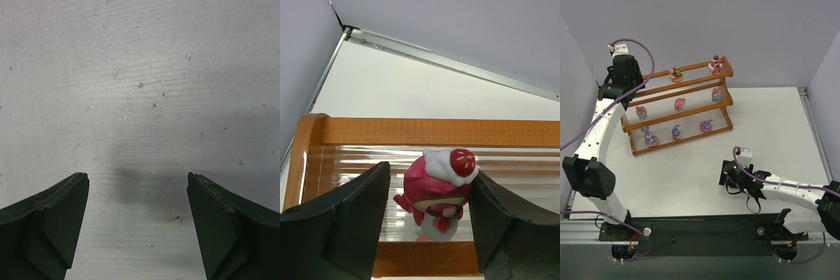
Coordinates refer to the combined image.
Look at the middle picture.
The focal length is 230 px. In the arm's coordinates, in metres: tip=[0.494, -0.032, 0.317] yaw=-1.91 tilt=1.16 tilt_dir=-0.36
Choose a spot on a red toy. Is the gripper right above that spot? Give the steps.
Red toy: pixel (436, 186)
Spot straight below the gripper: (427, 169)
Offset right in the image ≈ 0.005 m
Offset up in the image ≈ -0.015 m
Image right, in the arm's axes = (cos(yaw), sin(yaw)) = (cos(-1.91), sin(-1.91)) = (-0.333, -0.943)
Image up, in the arm's axes = (-sin(yaw), cos(yaw)) = (0.943, -0.333)
Move = offset right × image right + offset up × image up = 0.005 × (-0.333, -0.943) + (-0.015) × (0.943, -0.333) = (-0.016, 0.000) m
Target = tip + move = (0.494, -0.032) + (-0.016, 0.000) = (0.478, -0.032) m
Length of the move = √((-0.016)² + 0.000²) = 0.016 m
Lined up (within 0.02 m)? 0.016 < 0.02, so yes
